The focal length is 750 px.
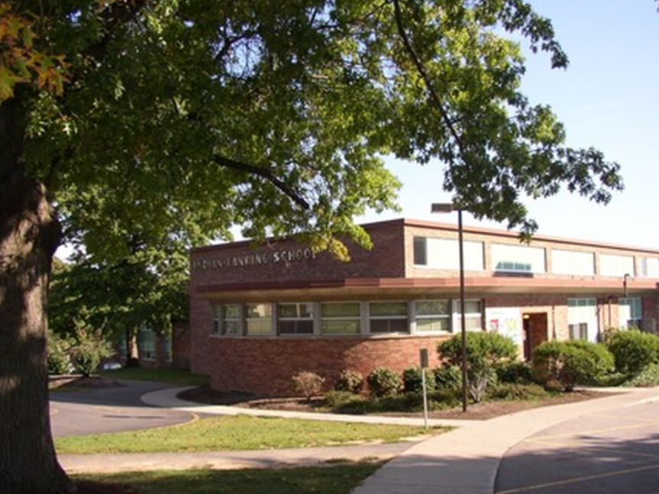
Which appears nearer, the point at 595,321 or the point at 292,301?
the point at 292,301

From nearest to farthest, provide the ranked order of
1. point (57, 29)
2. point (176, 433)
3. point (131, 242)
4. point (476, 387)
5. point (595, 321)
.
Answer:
point (57, 29), point (176, 433), point (476, 387), point (595, 321), point (131, 242)

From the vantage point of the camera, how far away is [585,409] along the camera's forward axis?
811 inches

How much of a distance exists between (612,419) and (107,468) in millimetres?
12285

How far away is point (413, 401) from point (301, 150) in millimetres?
10163

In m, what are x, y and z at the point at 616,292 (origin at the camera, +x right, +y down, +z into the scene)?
(14.07, 2.25, 36.84)

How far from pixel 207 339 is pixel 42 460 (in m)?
29.1

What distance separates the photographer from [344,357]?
24.4 metres

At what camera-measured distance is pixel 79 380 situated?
3493cm

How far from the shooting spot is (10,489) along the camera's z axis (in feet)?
25.7

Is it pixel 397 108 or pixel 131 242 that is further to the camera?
pixel 131 242

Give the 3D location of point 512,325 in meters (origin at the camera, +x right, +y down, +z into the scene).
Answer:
(7.12, 3.07, 29.36)

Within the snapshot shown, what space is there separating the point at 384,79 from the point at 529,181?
14.1 feet

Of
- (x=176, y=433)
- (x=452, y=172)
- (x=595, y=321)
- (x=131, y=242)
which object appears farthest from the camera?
(x=131, y=242)

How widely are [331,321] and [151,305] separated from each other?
693 inches

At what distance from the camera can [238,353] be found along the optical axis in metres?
27.1

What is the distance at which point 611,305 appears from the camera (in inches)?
1465

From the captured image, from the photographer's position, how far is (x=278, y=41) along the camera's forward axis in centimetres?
1044

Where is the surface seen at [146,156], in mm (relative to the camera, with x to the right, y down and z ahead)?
(-2329, -1155, 9569)

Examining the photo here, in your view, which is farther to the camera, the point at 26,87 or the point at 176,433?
the point at 176,433

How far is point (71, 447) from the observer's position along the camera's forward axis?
15.4 m

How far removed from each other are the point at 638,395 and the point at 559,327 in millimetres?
8929

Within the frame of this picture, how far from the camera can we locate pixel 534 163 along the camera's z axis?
9689mm
